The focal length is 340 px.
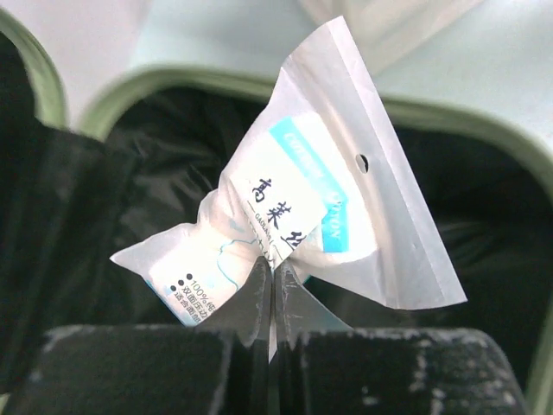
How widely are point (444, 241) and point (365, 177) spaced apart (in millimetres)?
202

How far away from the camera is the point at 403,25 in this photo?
353 mm

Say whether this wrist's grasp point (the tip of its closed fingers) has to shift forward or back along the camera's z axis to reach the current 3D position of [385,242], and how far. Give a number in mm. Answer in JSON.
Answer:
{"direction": "back", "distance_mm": 24}

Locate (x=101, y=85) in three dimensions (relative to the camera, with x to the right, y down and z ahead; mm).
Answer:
(-234, -164, 439)

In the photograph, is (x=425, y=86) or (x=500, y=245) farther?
(x=425, y=86)

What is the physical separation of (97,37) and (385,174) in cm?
44.5

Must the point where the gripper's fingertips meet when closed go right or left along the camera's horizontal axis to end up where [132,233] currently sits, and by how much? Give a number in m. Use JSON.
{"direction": "left", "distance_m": 0.156}

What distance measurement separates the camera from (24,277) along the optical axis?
0.319m

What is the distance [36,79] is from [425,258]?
33.2 centimetres

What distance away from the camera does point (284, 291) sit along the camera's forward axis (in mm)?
93

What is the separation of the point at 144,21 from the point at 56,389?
1.778 feet

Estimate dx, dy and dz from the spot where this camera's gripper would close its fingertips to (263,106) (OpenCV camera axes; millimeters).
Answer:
(-11, -105, 136)

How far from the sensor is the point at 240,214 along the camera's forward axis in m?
0.139

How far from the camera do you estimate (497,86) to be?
0.318 meters

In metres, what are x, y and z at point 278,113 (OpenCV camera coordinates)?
(0.000, -0.038, 0.132)

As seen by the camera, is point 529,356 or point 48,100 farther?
point 48,100

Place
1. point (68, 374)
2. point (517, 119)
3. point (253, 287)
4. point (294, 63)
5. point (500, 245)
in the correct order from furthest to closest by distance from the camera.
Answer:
point (517, 119) > point (500, 245) > point (294, 63) > point (253, 287) > point (68, 374)

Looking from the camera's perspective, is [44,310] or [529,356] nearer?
[529,356]

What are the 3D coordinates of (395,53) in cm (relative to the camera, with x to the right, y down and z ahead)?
(12.2, -16.5, 35.2)

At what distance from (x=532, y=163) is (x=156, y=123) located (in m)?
0.330

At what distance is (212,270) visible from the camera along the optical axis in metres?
0.155

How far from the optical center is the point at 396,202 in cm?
11.6

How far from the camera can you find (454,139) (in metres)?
0.239

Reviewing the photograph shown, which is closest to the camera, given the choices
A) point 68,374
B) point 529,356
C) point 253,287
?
point 68,374

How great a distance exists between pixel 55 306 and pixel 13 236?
0.262 feet

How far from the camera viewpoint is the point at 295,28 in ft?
1.285

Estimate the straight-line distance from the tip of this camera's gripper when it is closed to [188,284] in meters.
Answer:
0.045
